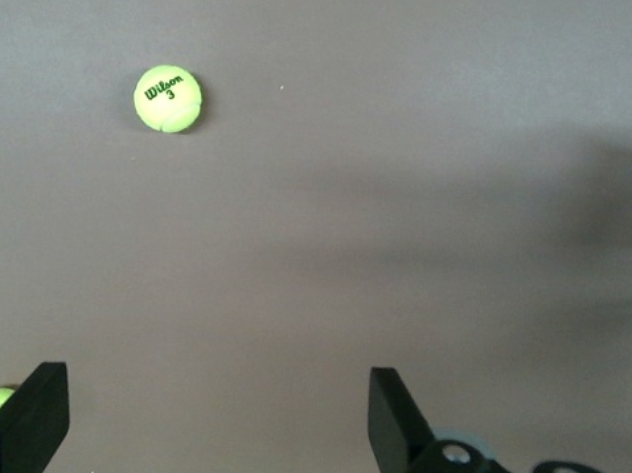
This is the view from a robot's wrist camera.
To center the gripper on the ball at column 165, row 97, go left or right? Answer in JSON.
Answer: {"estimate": "left"}
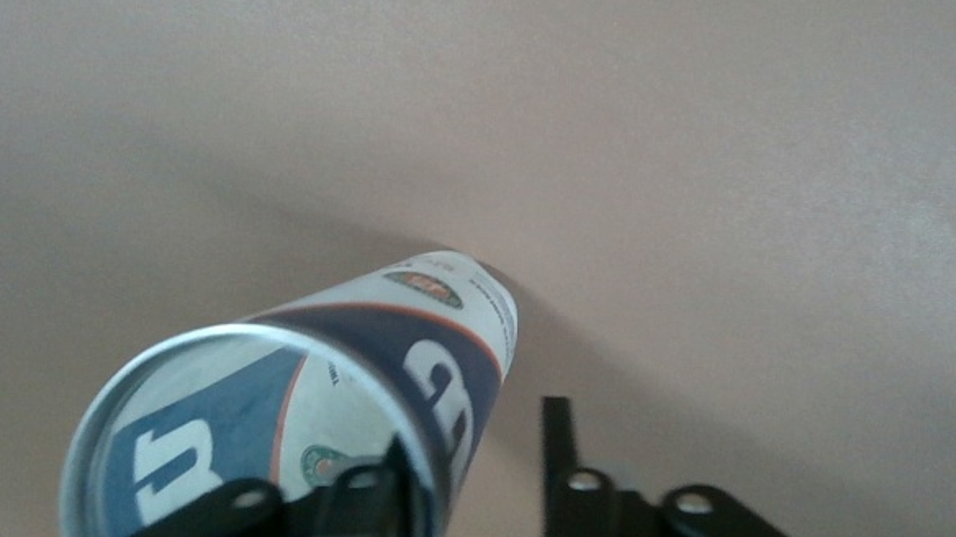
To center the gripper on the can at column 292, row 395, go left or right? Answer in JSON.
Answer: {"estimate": "left"}
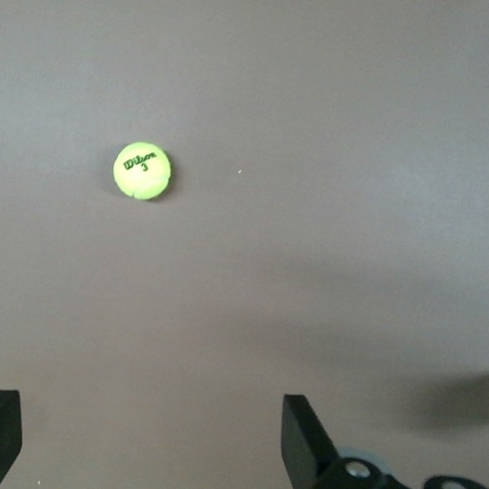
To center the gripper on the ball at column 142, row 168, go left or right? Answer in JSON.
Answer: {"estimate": "left"}
